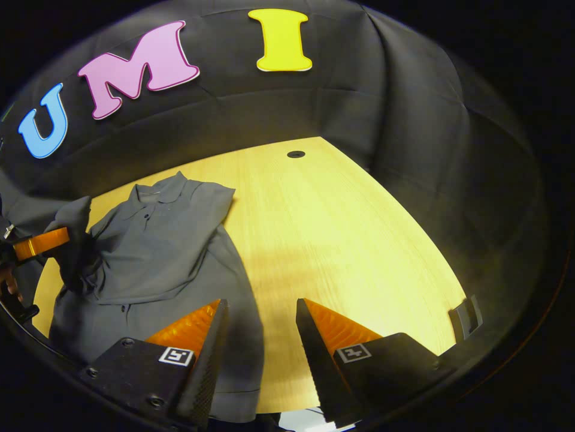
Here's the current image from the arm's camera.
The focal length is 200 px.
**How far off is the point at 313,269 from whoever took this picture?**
Somewhere near 10.0 inches.

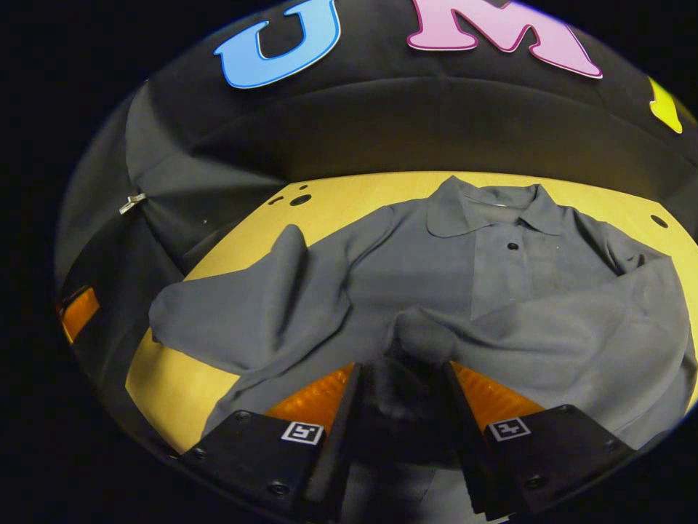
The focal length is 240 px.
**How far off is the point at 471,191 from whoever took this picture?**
Somewhere near 13.4 inches.

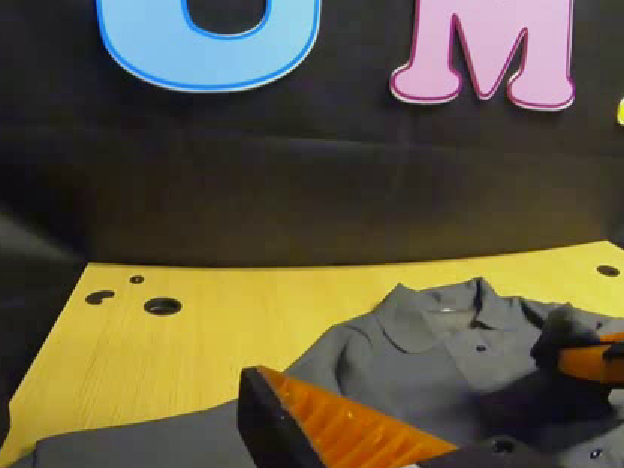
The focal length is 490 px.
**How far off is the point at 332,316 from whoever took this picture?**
Somewhere near 27.1 inches.

